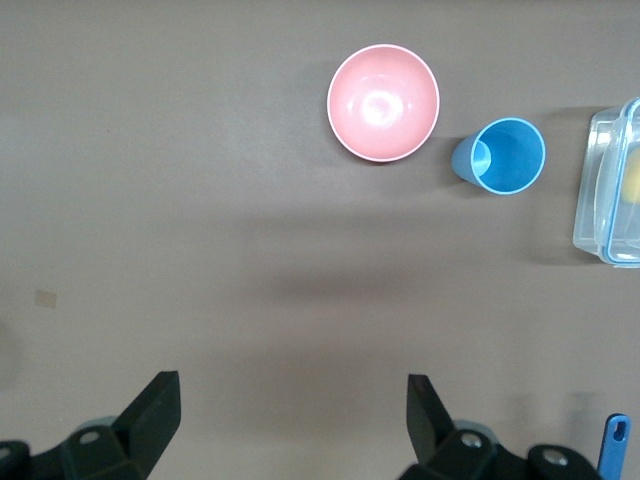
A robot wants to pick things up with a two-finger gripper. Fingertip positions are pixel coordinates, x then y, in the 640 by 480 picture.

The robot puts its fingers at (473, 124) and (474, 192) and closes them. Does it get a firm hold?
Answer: Yes

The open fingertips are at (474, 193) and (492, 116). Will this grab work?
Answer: Yes

